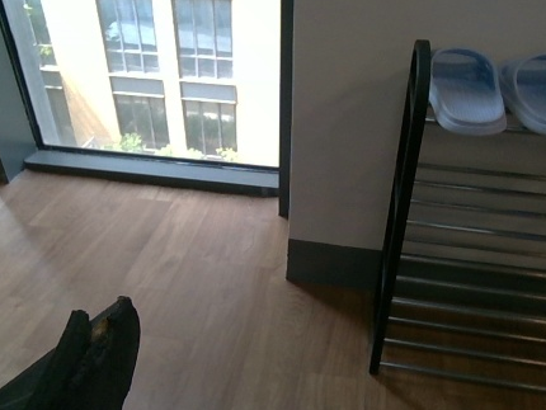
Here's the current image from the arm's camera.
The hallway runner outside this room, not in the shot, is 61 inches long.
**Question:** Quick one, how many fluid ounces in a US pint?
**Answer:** 16 fluid ounces

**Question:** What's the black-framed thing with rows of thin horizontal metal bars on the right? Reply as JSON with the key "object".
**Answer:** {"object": "shoe rack"}

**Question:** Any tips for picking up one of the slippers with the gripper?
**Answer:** Pinch it gently by the edge and lift it straight up so it clears the bars and doesn't knock its partner.

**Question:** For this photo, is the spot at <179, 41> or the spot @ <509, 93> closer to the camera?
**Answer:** spot @ <509, 93>

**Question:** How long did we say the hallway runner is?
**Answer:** The hallway runner is 61 inches long.

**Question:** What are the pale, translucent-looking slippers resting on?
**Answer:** They're resting on the top tier of the rack with the metal bars.

